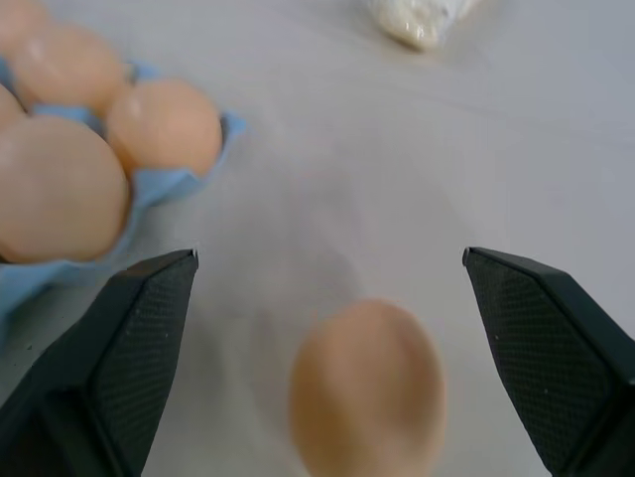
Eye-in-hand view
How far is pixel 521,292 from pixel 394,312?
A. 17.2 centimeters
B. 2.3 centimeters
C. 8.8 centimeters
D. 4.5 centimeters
D
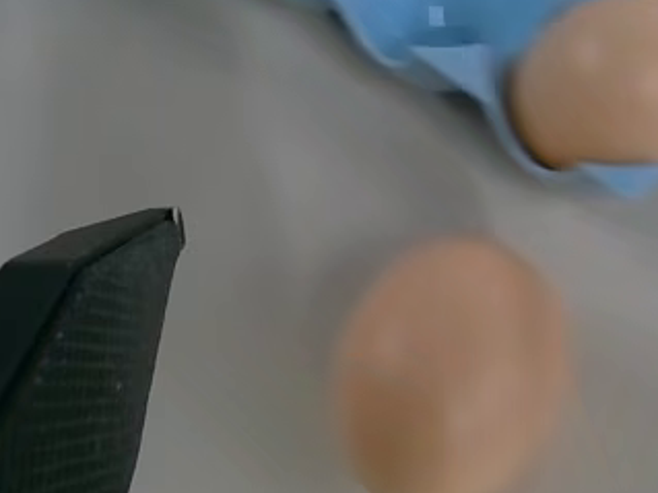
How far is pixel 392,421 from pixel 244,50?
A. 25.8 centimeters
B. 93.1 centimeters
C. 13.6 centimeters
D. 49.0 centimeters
C
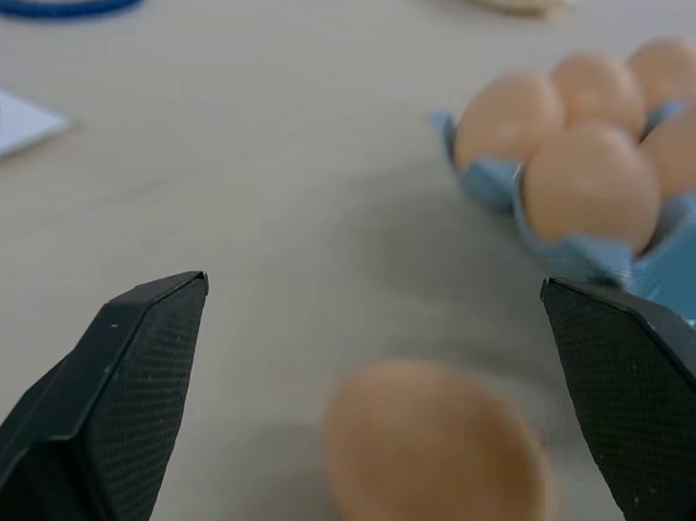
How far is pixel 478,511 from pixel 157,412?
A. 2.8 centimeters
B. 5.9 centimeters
B
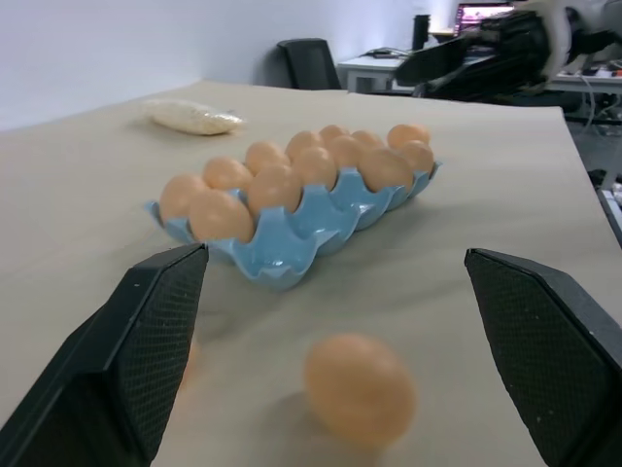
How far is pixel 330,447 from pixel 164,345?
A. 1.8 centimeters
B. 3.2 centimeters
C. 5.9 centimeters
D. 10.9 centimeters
D
